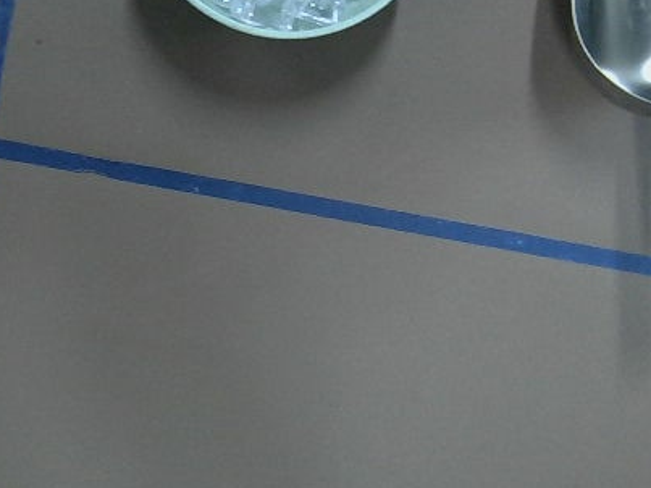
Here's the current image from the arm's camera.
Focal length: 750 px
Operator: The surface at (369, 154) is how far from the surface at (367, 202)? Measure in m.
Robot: 0.025 meters
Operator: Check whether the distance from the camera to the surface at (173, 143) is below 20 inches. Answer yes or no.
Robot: Yes
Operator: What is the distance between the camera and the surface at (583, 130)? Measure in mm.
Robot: 390 millimeters
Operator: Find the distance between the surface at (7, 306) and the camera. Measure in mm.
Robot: 379 millimeters
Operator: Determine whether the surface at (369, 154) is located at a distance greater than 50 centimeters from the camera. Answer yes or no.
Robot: No
